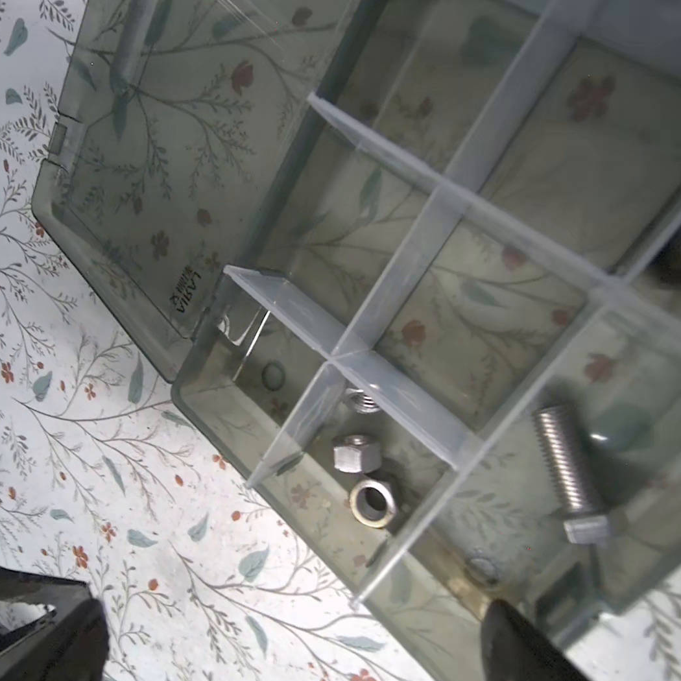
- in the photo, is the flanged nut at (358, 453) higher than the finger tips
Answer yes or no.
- Yes.
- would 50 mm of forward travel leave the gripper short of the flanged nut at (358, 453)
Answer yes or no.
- Yes
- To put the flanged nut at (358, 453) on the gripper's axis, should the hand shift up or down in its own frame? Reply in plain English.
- In the tool frame, pointing straight at the flanged nut at (358, 453) requires the gripper to move down.
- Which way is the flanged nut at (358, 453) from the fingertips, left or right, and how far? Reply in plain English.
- With respect to the gripper tips, the lateral displacement of the flanged nut at (358, 453) is 32 mm to the right.
